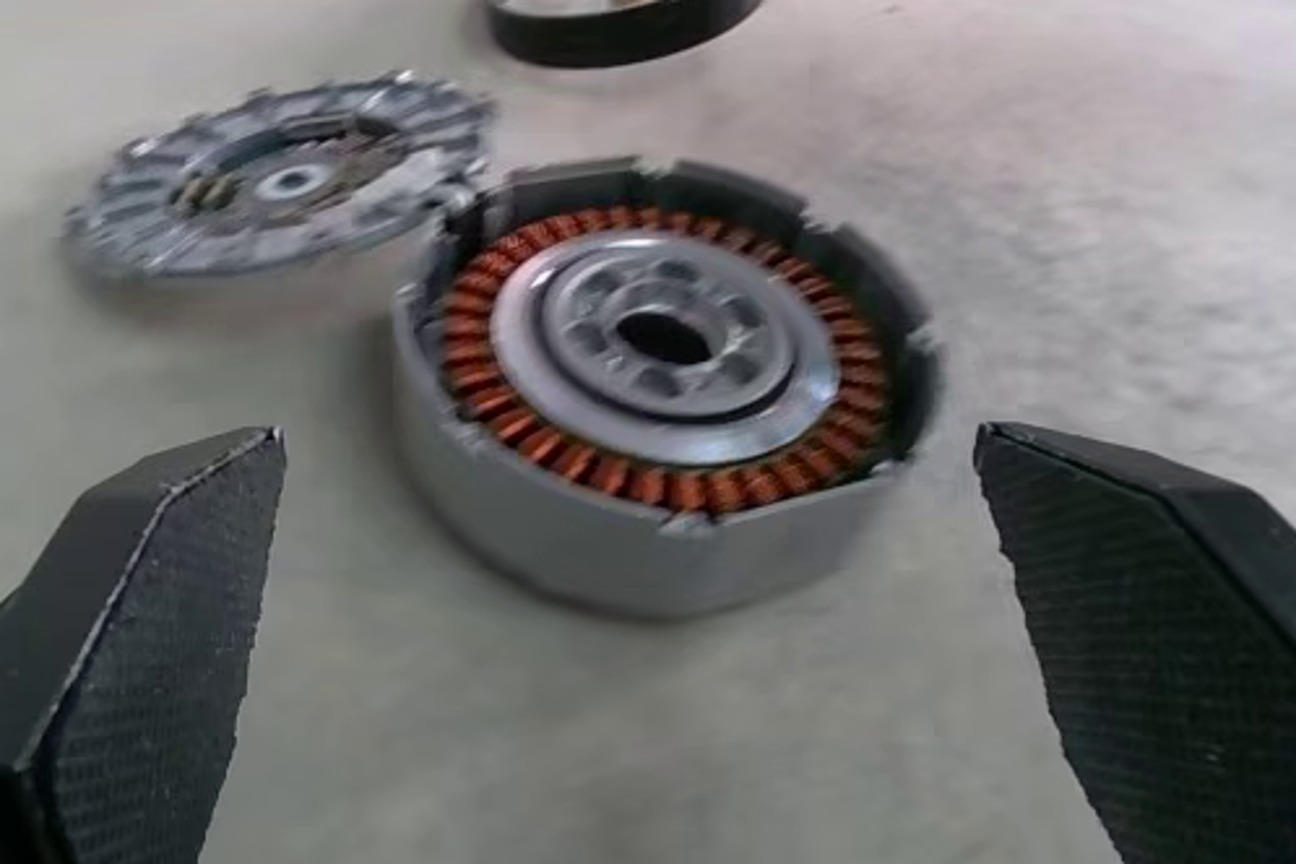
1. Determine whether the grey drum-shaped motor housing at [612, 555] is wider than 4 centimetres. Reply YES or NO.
YES
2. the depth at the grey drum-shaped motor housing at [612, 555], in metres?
0.125 metres
